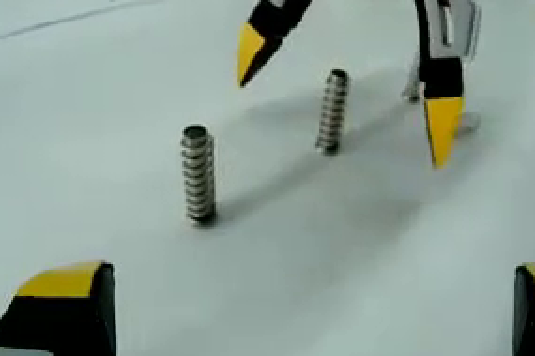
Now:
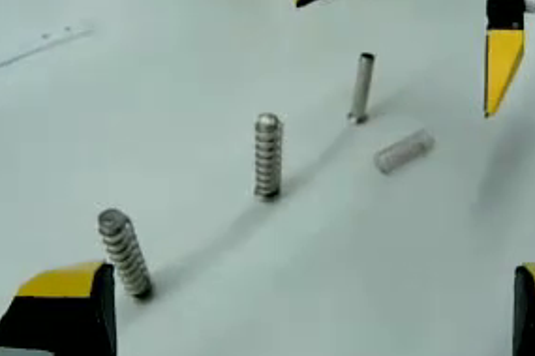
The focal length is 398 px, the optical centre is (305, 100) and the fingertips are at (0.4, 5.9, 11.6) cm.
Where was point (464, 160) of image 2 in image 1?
[501, 152]
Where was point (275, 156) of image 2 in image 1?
[340, 110]
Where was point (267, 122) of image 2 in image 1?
[337, 78]
